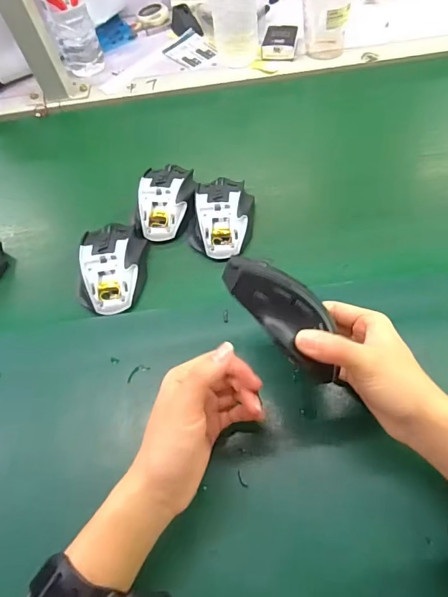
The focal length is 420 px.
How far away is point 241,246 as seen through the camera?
0.466 meters

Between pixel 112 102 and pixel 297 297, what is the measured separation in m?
0.543

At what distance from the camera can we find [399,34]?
2.175 ft

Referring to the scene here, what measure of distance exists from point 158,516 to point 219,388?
0.096m

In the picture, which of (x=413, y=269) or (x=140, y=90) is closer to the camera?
(x=413, y=269)

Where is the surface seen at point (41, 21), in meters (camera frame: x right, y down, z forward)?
(-0.260, -0.396, 0.576)

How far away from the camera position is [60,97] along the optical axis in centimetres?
65.8

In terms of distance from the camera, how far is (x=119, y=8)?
0.758 metres

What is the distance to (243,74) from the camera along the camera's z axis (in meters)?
0.644

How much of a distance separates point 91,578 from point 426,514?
0.770 ft

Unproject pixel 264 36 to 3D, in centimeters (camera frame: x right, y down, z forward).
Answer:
(6.8, -43.7, 65.5)

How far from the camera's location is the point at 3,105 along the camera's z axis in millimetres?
681

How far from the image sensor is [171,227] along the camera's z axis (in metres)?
0.488

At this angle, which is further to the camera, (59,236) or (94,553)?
(59,236)

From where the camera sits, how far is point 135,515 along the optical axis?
28.1cm

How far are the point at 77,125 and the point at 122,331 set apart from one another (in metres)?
0.559

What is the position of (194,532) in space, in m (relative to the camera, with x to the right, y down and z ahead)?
(-0.021, 0.175, 0.332)

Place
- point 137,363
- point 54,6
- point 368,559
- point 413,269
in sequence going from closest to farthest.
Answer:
point 368,559
point 137,363
point 413,269
point 54,6

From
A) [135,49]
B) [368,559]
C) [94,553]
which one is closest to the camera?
[94,553]

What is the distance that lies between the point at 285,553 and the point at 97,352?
0.242 metres

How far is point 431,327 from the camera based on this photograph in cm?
42.8

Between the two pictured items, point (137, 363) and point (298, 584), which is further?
point (137, 363)

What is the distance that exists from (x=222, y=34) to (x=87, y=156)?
0.386 meters
